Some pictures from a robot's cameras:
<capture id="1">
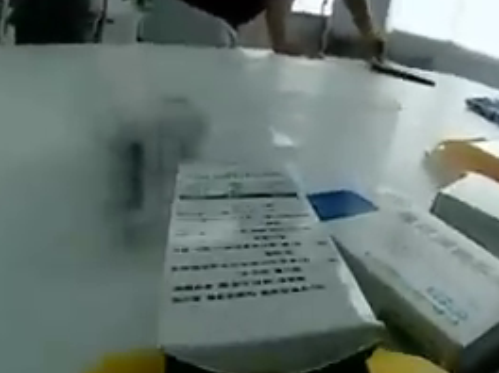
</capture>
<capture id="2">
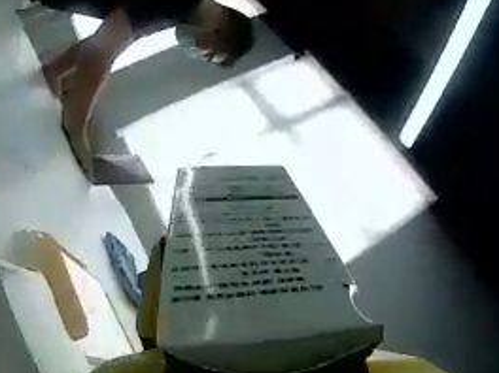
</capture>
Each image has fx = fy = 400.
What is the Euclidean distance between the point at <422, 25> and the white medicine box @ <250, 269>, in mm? 2969 mm
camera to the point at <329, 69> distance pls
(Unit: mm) 3510 mm
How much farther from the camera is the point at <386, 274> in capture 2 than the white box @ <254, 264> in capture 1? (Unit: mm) 2446 mm
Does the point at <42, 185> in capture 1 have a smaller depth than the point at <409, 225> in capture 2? yep
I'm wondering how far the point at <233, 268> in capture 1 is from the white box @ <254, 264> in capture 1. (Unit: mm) 6 mm
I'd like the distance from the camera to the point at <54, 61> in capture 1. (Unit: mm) 667 mm
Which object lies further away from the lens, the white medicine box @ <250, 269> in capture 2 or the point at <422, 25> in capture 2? the point at <422, 25> in capture 2
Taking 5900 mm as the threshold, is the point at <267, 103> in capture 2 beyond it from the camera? nope
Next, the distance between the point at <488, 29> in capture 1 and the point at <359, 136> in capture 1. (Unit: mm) 2492 mm
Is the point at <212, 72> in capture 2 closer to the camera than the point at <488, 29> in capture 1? nope
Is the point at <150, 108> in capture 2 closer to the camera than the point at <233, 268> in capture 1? nope
